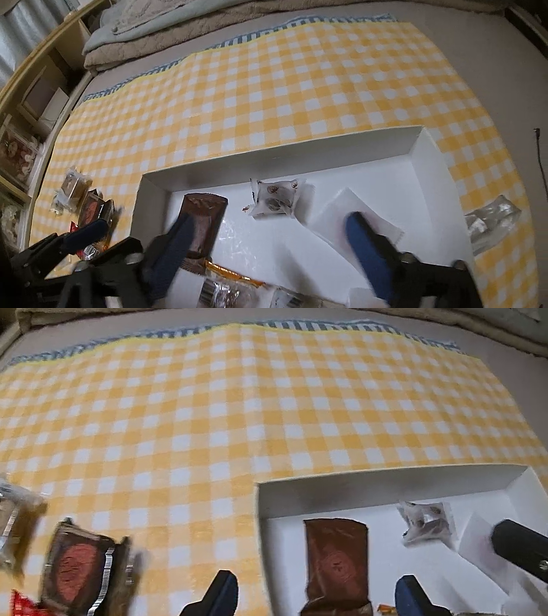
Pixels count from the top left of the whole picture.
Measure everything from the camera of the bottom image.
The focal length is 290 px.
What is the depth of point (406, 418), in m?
0.30
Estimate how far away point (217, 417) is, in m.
0.26
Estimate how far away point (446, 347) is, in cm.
44.5
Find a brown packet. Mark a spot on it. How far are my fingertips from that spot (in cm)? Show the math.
Where the fingertips would meet: at (313, 575), depth: about 13.1 cm
Brown packet: at (338, 574), depth: about 19.5 cm
Ahead = object depth - fingertip depth = 19.5 - 13.1 = 6.4 cm
Right of the fingertips: about 1.7 cm
Down from the fingertips: about 1.6 cm
Total distance = sqrt(ahead^2 + right^2 + down^2) = sqrt(6.4^2 + 1.7^2 + 1.6^2) = 6.8 cm
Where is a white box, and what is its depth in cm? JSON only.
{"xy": [520, 482], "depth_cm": 25.8}
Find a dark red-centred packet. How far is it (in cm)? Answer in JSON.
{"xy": [77, 574], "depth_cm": 14.0}
